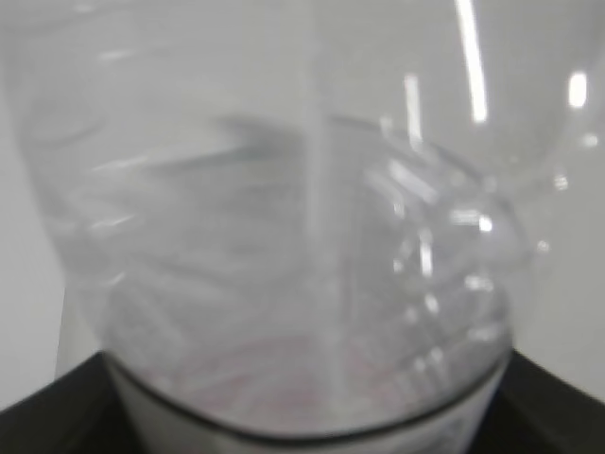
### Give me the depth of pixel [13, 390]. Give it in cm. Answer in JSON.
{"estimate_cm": 21.6}

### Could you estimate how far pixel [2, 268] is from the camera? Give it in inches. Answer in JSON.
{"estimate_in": 8.3}

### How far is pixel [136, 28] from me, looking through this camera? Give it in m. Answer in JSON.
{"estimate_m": 0.289}

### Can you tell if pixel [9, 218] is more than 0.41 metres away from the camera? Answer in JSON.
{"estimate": false}

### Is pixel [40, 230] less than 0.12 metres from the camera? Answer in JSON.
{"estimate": false}

